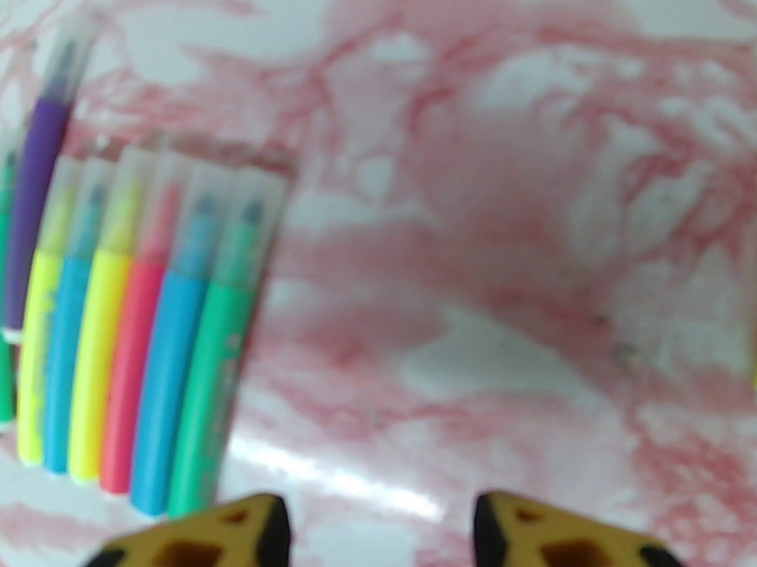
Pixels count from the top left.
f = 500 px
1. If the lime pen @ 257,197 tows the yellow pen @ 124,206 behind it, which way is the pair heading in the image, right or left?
Right.
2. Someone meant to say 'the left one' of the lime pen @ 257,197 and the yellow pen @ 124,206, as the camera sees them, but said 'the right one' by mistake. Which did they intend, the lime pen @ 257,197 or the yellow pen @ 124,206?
The yellow pen.
